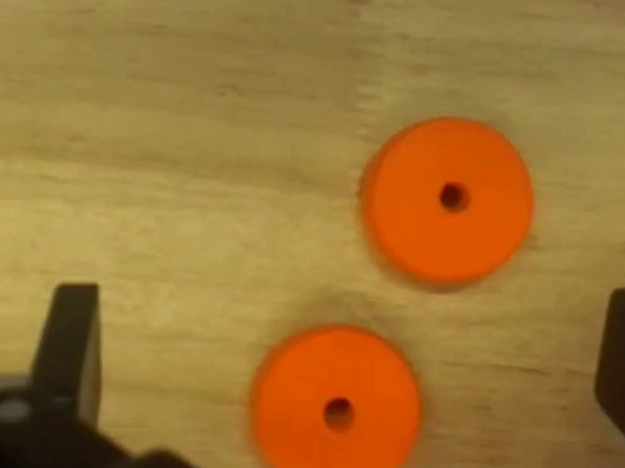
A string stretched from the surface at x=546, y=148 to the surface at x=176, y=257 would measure 9 centimetres.
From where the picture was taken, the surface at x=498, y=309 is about 23 centimetres away.
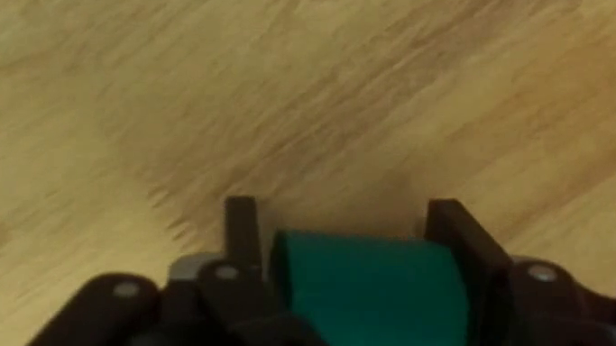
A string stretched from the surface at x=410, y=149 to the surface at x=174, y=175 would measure 6 centimetres.
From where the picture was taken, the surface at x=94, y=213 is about 16 centimetres away.
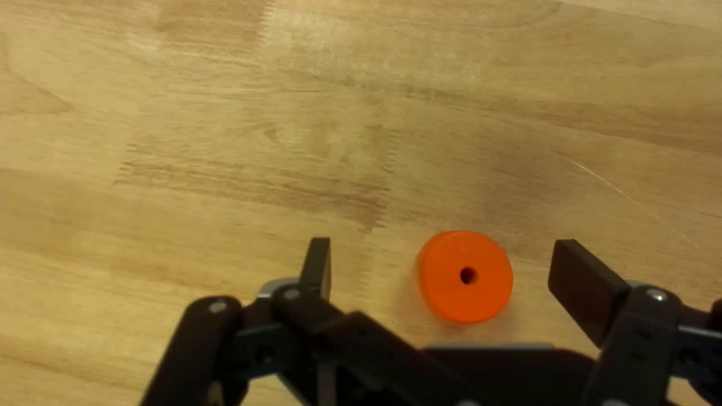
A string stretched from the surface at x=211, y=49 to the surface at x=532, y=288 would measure 21 centimetres.
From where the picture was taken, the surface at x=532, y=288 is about 21 centimetres away.
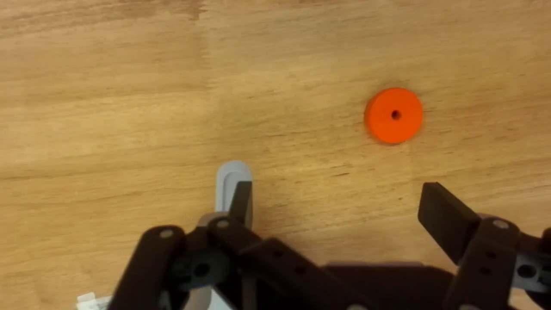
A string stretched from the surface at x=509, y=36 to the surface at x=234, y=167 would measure 21 centimetres.
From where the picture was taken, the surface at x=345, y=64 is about 21 centimetres away.
